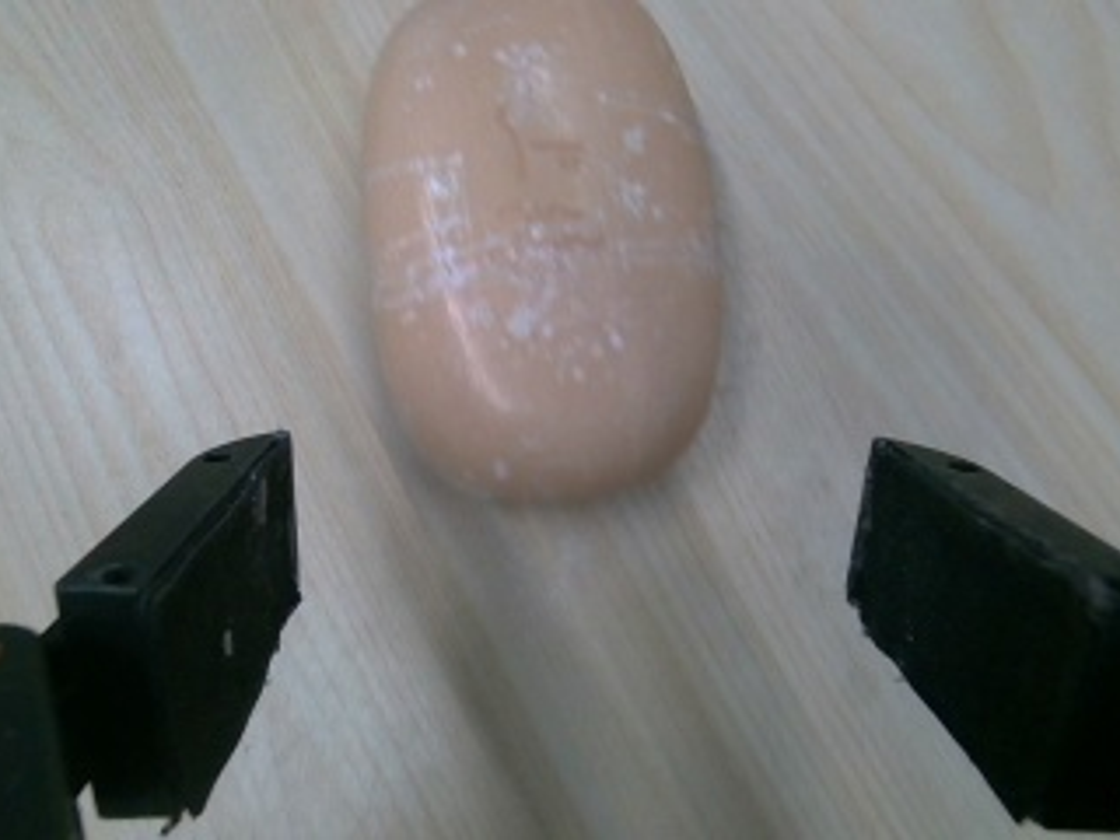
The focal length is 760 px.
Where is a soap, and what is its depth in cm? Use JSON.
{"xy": [540, 204], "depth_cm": 11.7}
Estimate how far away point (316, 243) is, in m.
0.145
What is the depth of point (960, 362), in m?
0.139
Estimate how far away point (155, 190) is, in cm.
14.7
